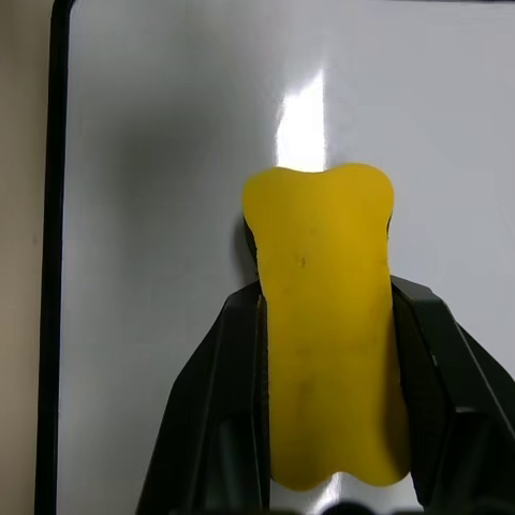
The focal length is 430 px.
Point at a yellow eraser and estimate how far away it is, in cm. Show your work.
Position in the image: (321, 323)
Opposite edges: (316, 172), (336, 472)
Size in the image = sqrt((336 - 316)^2 + (472 - 172)^2) = 301 px
Actual size ≈ 6.1 cm
Depth = focal length * actual size / size in the image = 430 * 6.1 / 301 = 8.7 cm
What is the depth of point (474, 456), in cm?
6.3
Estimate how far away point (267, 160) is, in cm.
12.1
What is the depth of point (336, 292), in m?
0.087
